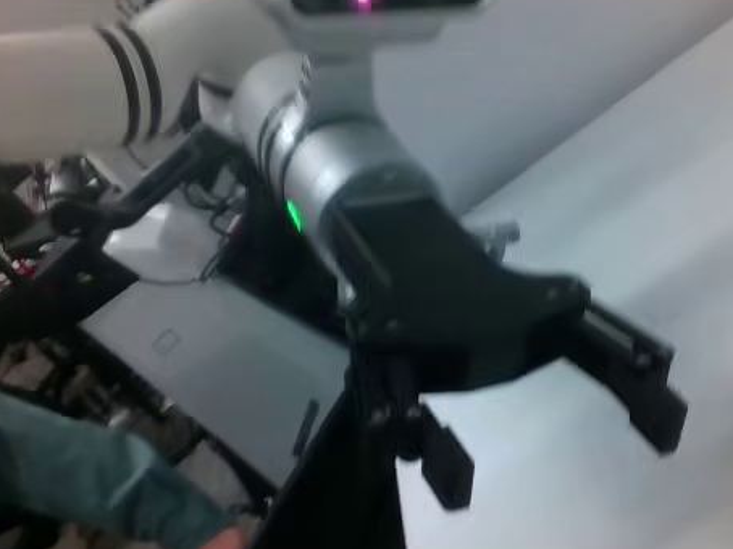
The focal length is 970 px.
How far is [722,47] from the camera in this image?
70.5 cm

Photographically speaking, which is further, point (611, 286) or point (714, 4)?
point (714, 4)

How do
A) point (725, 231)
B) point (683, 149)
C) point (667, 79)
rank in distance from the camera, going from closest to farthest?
point (725, 231) → point (683, 149) → point (667, 79)

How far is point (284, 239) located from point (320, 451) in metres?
1.266

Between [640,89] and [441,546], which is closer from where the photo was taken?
[441,546]

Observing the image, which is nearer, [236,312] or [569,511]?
[569,511]

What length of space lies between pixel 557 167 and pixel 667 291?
0.265 metres

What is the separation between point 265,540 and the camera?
2.166ft

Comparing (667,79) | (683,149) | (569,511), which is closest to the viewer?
(569,511)

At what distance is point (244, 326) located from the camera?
6.838ft

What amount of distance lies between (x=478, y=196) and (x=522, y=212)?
105 mm

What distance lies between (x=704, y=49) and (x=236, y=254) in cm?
136.0

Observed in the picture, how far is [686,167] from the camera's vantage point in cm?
58.7

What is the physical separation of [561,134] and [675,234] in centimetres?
27.8

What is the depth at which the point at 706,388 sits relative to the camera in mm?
411

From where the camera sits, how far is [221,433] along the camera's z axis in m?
2.175

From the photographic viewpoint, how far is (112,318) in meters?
2.064

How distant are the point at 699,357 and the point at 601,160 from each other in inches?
11.20

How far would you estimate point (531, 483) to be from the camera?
1.450 feet

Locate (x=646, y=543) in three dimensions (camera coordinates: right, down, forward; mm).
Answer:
(106, 102, 363)

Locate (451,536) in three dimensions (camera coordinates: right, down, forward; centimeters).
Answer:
(3.9, 12.2, 45.1)

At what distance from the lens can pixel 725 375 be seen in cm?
40.9

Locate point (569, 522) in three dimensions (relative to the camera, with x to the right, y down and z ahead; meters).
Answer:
(0.084, 0.104, 0.403)
